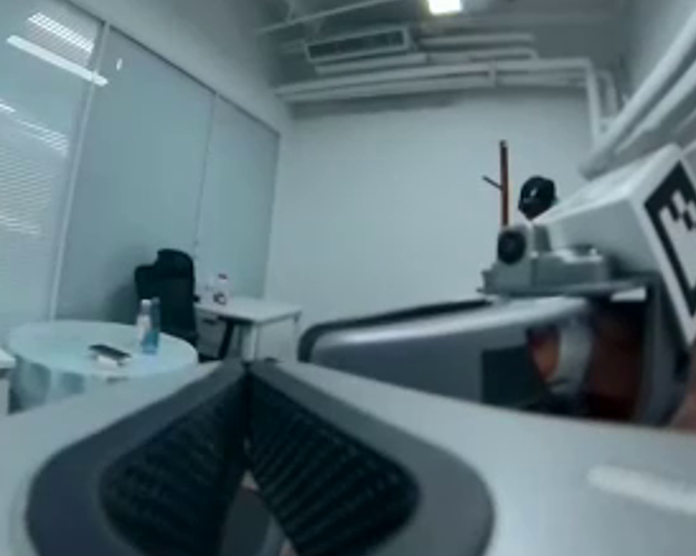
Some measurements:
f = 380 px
Q: What's the spatial distance between pixel (240, 234) and pixel (466, 100)? Answer in cm. Tell me briefly.
A: That's roughly 264 centimetres.
Q: Is the distance from the camera to pixel (92, 90) smaller than the distance from the camera to pixel (240, 234)? Reply YES or NO.
A: YES
Q: Which of pixel (374, 247) and pixel (176, 128) is at the greater distance from the camera? Tell me briefly.
A: I think pixel (374, 247).
Q: Do you think pixel (339, 278) or pixel (458, 82) is closer to the camera? Tell me briefly.
A: Pixel (458, 82), I think.
